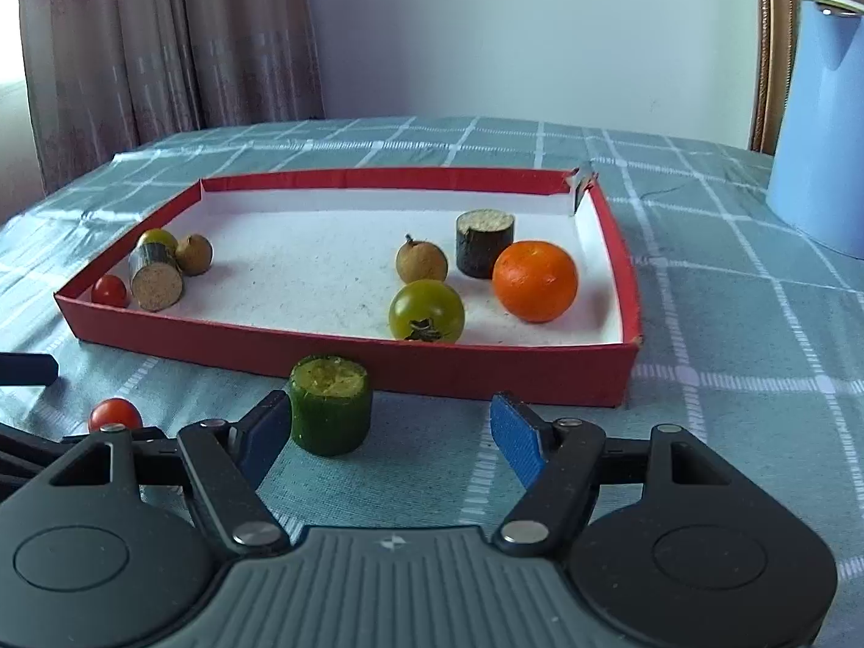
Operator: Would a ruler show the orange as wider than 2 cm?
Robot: yep
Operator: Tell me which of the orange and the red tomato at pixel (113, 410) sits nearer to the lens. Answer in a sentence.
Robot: Looking at the orange and the red tomato at pixel (113, 410), the camera sits closer to the red tomato.
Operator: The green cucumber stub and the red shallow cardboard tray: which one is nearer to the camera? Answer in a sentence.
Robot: For the green cucumber stub versus the red shallow cardboard tray, closer to the camera is the green cucumber stub.
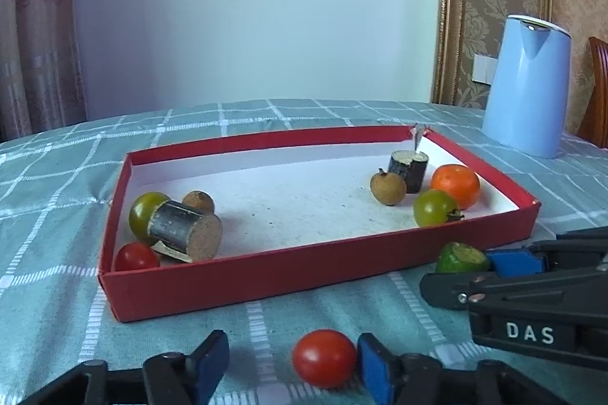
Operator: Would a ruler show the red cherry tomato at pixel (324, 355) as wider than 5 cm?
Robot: nope
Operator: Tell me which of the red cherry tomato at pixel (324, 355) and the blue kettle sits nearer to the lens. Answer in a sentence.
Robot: Looking at the red cherry tomato at pixel (324, 355) and the blue kettle, the camera sits closer to the red cherry tomato.
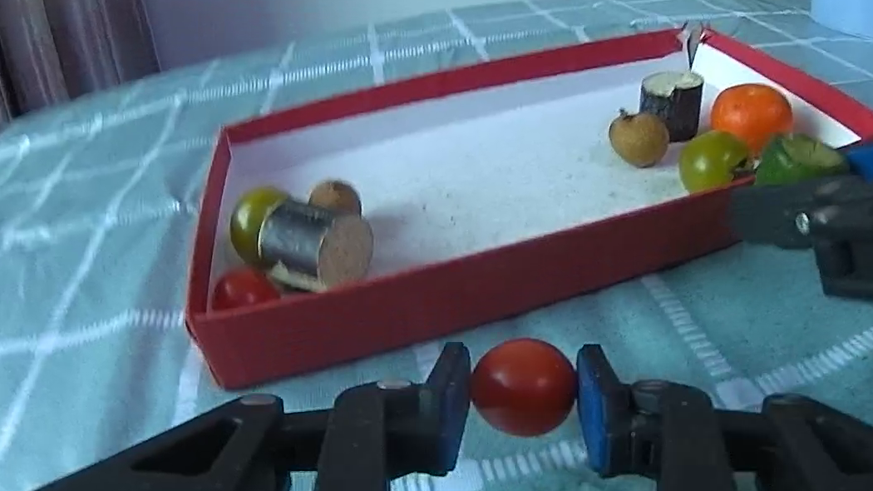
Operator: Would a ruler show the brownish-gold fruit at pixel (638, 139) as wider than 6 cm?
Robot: nope
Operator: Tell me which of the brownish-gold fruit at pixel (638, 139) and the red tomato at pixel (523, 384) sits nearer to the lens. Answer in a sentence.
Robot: Looking at the brownish-gold fruit at pixel (638, 139) and the red tomato at pixel (523, 384), the camera sits closer to the red tomato.
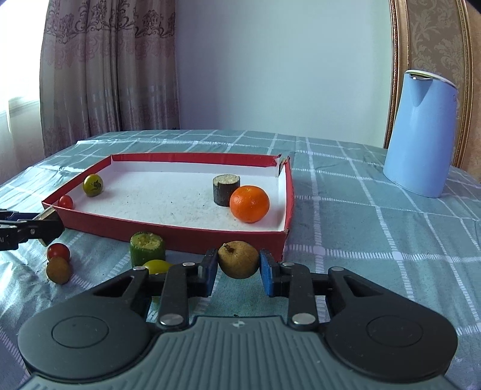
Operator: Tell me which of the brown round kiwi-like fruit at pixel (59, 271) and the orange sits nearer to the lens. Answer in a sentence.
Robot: Looking at the brown round kiwi-like fruit at pixel (59, 271) and the orange, the camera sits closer to the brown round kiwi-like fruit.
